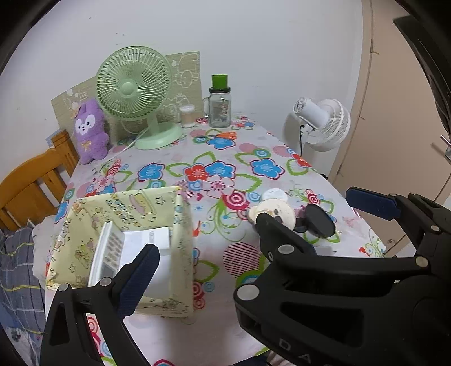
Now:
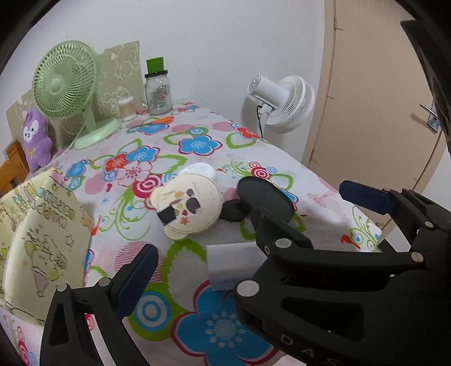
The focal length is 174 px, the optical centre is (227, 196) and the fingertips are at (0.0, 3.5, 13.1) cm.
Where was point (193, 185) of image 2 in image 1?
[278, 207]
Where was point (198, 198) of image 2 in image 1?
[281, 216]
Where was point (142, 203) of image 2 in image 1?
[235, 214]
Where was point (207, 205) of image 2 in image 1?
[287, 222]
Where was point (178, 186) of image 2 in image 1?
[268, 207]
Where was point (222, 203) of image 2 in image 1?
[295, 221]
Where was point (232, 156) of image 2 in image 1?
[293, 182]
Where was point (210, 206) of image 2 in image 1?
[288, 222]
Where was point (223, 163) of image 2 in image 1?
[288, 188]
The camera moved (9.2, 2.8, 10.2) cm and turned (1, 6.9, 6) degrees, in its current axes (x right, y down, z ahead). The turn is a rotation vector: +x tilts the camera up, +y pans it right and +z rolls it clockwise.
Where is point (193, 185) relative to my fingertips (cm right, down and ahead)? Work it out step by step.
In image 1: (278, 207)
Lens distortion: small
With the camera's turn undone = (278, 207) rotated by (-1, -6.9, -6) degrees = (257, 206)
Disparity in x = 257 - 193 = 64 px
Pixels from centre = 257 - 227 = 30 px
Depth = (focal length × move right - pixels from centre × move ahead) / disparity = (174 × 9.2 - 30 × 10.2) / 64 = (1600.8 - 306) / 64 = 1294.8 / 64 = 20.2 cm
Right of the camera = (x - centre x) × depth / focal length = (193 - 227) × 20.2 / 174 = -3.9 cm
Down from the camera = (y - centre y) × depth / focal length = (185 - 196) × 20.2 / 174 = -1.3 cm
From the fingertips = (right, down, depth) - fingertips = (-3.9, -1.3, 20.2) - (0.0, 3.5, 13.1) = (-3.9, -4.8, 7.1) cm
If I closed now, would that point be between the fingertips? no
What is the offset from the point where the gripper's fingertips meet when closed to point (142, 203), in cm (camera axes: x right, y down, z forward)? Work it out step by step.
In image 1: (235, 214)
Lens distortion: too large to triangulate
Estimated depth ≈ 20.7 cm
Right of the camera ≈ -11.1 cm
Down from the camera ≈ 0.9 cm
From the fingertips = (right, down, depth) - fingertips = (-11.1, 0.9, 20.7) - (0.0, 3.5, 13.1) = (-11.1, -2.6, 7.6) cm
If I closed now, would that point be between the fingertips? no
